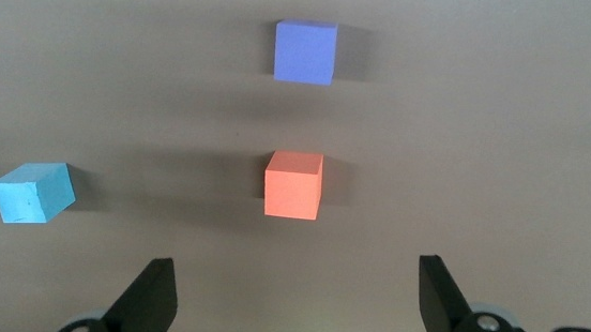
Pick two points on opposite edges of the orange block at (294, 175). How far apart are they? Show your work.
Actual size ≈ 7.9 cm
Edge pixels: (291, 217), (296, 152)
Size in pixels = √((296 - 291)² + (217 - 152)²) = 65 px
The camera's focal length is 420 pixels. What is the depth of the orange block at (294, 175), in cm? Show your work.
Depth = focal length · actual size / size in pixels = 420 · 7.9 / 65 = 51.0 cm
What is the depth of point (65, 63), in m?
0.53
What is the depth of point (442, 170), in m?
0.52
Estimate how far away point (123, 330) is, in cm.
11.3
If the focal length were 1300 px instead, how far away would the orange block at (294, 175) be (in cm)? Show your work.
Depth = focal length · actual size / size in pixels = 1300 · 7.9 / 65 = 158.0 cm
